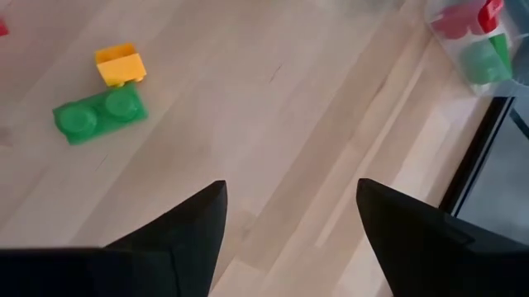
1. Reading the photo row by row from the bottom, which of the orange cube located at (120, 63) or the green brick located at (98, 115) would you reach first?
the green brick
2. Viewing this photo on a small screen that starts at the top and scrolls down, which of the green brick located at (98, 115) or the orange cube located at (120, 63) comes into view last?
the green brick
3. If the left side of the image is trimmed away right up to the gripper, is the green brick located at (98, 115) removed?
yes
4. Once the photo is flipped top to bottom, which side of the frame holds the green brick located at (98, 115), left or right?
left
